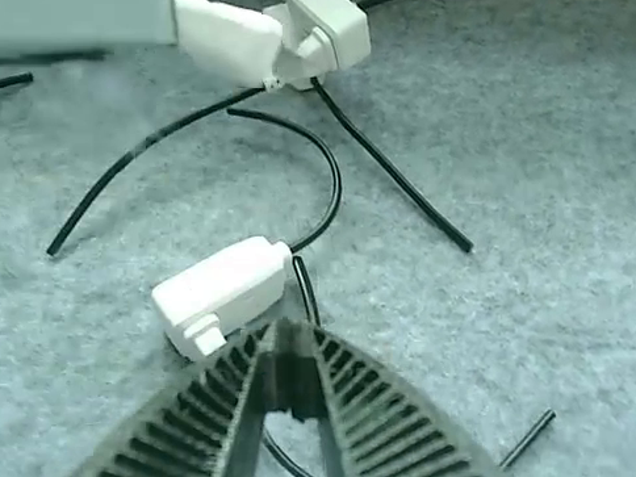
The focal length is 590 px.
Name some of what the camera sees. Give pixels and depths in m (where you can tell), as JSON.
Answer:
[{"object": "back outlet block", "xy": [326, 20], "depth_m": 0.287}, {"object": "thin black cord", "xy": [306, 289]}]

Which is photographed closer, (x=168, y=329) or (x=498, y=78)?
(x=168, y=329)

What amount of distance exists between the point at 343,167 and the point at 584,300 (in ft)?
0.419

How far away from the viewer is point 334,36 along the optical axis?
0.932 ft

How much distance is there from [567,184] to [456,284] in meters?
0.085

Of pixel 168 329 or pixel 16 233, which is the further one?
pixel 16 233

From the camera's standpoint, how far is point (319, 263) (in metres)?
0.263

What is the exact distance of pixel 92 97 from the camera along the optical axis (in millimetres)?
340

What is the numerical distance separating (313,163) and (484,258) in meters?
0.098

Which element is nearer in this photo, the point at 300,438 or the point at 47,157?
the point at 300,438

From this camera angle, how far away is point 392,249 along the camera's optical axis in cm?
26.7

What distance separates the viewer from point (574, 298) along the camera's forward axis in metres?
0.248

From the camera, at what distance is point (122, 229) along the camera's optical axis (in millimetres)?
279

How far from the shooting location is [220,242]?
27.3 cm

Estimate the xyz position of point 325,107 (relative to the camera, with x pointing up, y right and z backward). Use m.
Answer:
(0.074, 0.004, -0.329)

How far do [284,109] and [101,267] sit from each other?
130 millimetres

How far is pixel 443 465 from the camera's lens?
8.2 cm

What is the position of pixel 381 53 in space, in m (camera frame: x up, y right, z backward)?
(0.114, 0.039, -0.358)
